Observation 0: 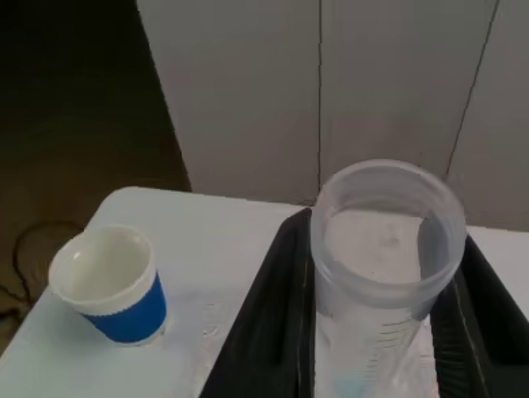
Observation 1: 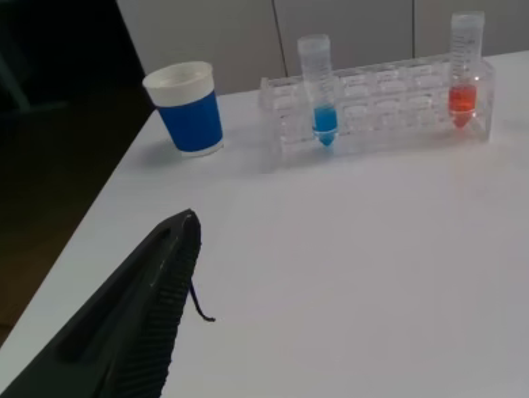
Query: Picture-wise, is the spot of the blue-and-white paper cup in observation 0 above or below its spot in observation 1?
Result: Below.
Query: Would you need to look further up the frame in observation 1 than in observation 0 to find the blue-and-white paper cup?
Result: Yes.
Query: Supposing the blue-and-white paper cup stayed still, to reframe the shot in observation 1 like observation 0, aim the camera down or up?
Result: Up.
